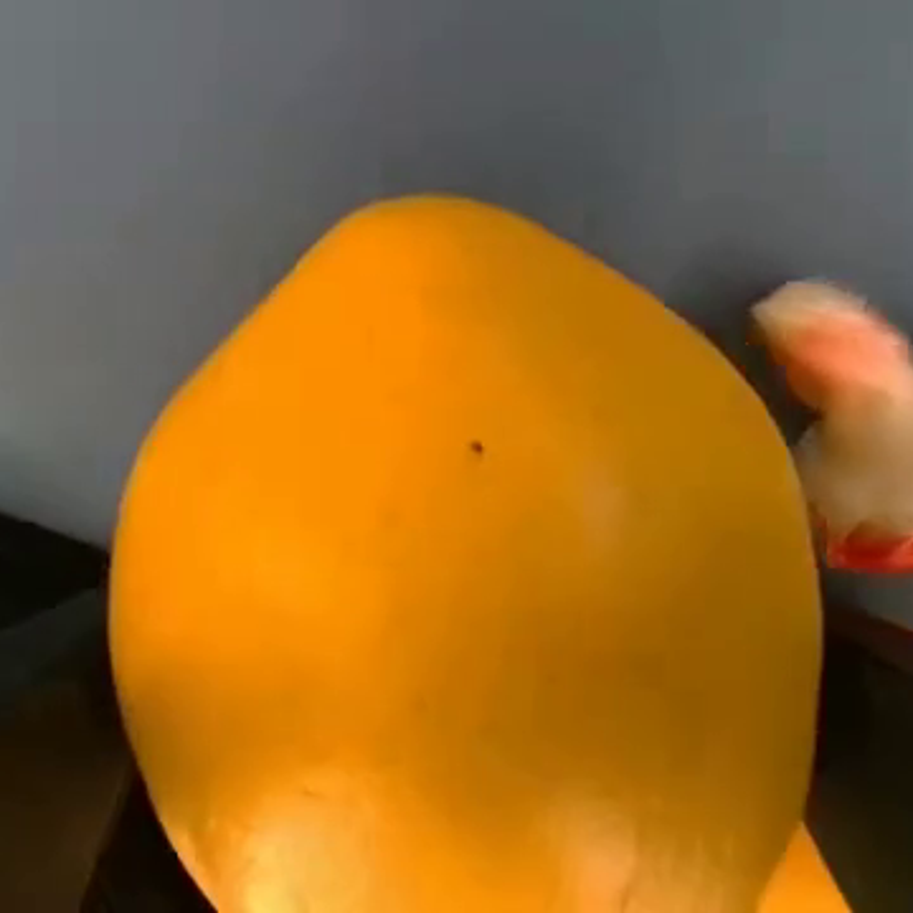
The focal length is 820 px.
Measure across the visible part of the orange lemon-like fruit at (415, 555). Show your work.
True size ≈ 6.6 cm
Opposite edges: (112, 555), (812, 555)
Size in pixels = 812 - 112 = 700 px
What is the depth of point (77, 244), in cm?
10.7
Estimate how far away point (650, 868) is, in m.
0.065
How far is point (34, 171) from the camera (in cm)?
10.0
